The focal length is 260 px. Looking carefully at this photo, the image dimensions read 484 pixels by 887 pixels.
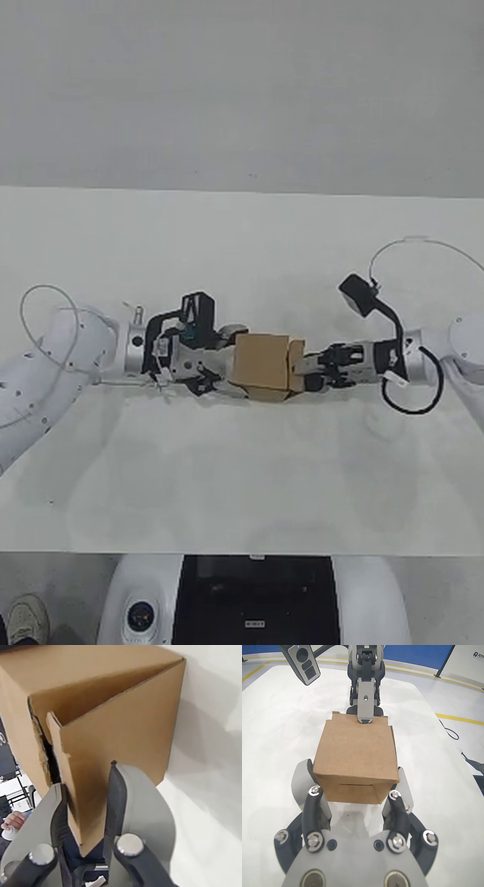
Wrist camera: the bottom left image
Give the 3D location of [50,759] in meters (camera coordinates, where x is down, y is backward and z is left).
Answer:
(-0.004, -0.116, 0.033)

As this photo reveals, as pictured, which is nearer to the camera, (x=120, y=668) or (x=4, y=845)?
(x=120, y=668)

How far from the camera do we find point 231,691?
112 millimetres

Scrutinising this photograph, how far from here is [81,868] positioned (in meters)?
0.868

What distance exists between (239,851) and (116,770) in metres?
0.091

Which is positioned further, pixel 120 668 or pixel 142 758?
pixel 142 758

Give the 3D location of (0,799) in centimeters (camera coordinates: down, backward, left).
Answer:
(75.5, -566.1, 280.7)

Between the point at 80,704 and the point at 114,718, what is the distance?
0.015 m

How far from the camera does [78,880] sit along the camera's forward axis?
86.3 centimetres

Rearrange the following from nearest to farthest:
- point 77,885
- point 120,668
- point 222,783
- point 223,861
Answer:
1. point 120,668
2. point 222,783
3. point 223,861
4. point 77,885

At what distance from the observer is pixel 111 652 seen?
0.131 metres

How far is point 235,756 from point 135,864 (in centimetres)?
7.5

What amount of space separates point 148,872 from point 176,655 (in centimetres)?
10.2

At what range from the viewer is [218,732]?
12.7 cm

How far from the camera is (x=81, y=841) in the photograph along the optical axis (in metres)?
0.130

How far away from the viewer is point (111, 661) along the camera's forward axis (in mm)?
121

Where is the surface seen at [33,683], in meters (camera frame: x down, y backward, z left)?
(-0.033, -0.103, 0.036)

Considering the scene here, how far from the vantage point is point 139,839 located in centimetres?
8.4

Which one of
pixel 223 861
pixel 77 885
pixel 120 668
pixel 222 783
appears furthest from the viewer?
pixel 77 885

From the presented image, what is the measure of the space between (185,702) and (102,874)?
0.948 meters

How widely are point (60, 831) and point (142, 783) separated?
40mm

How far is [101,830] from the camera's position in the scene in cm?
14.0
